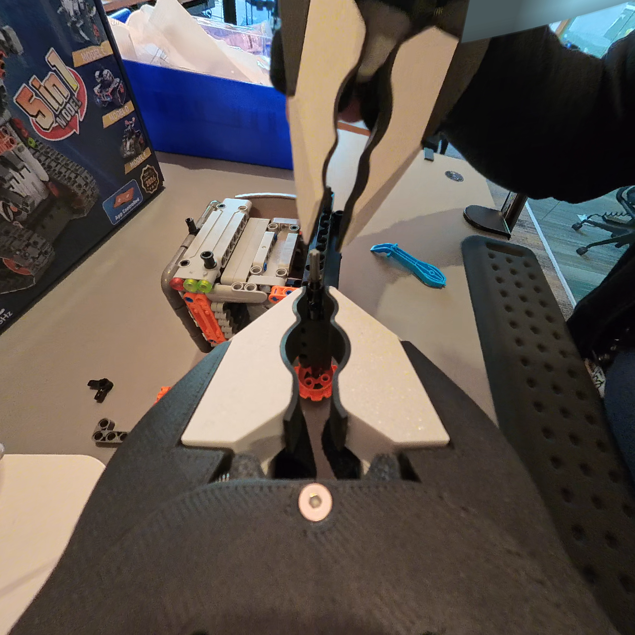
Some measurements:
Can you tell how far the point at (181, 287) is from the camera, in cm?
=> Maybe 15.4 centimetres.
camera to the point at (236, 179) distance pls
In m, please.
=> Roughly 0.382 metres from the viewpoint.
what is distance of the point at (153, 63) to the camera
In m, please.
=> It's 0.307 metres away.
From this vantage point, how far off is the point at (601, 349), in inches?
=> Approximately 10.1 inches.
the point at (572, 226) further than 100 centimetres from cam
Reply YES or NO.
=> YES
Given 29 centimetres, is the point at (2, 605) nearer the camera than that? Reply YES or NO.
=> YES
